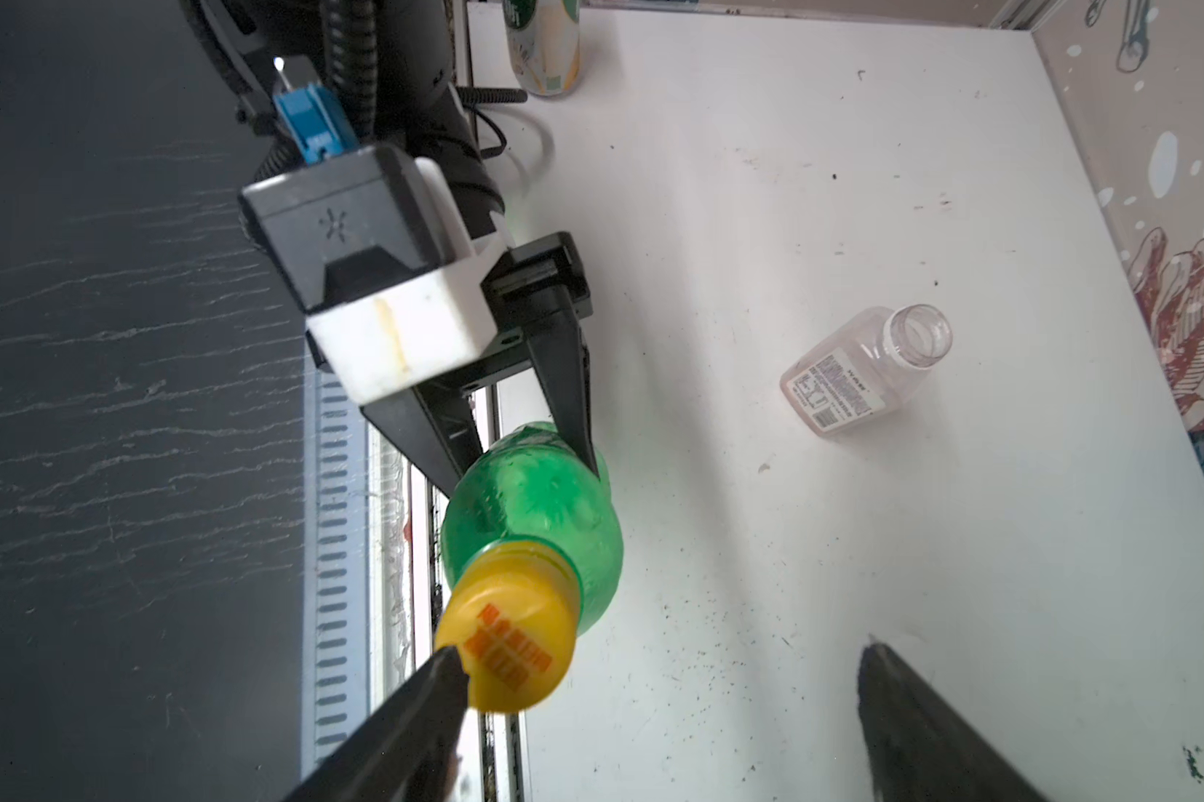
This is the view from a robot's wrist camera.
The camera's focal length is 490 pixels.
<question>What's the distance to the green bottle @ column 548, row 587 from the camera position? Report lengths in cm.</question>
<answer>10.5 cm</answer>
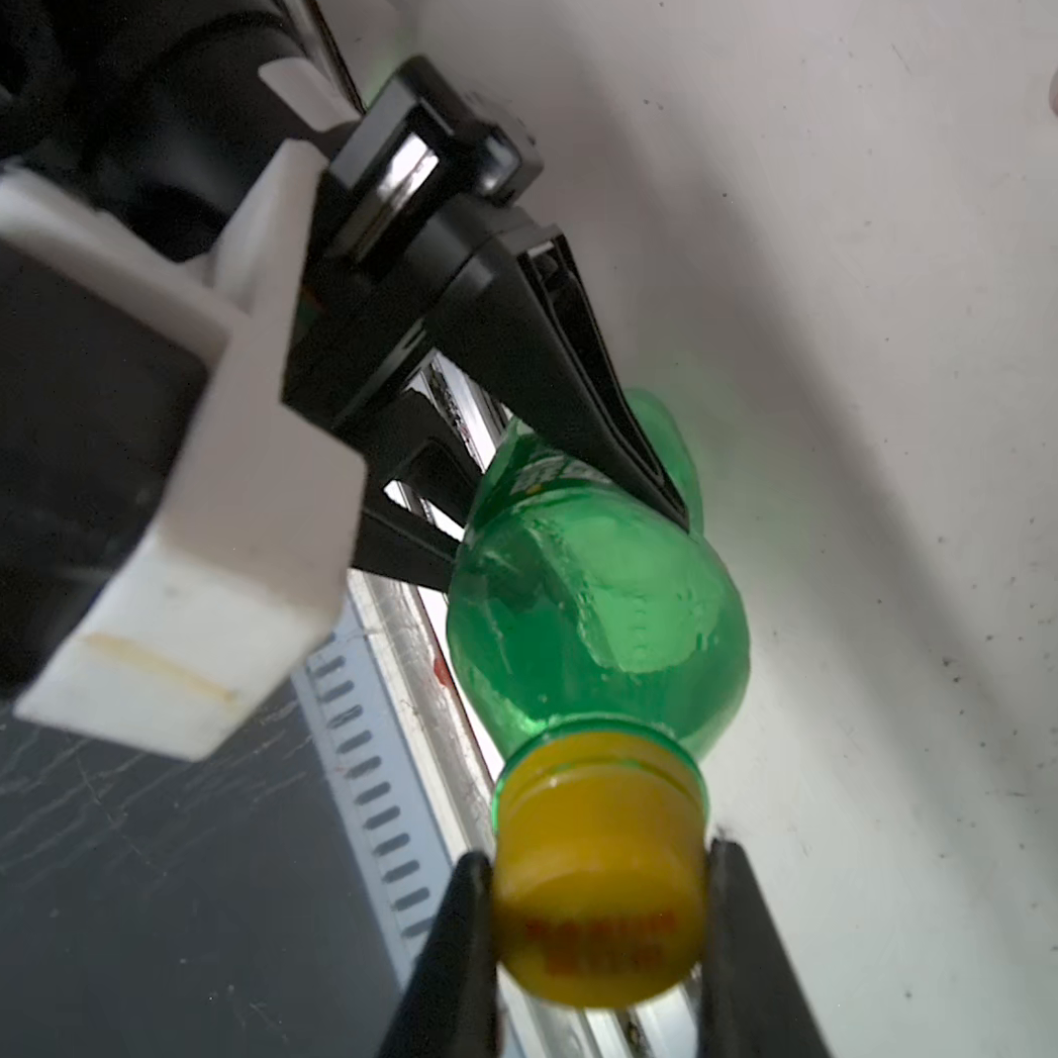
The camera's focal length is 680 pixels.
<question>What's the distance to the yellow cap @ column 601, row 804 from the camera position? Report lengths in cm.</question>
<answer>7.9 cm</answer>
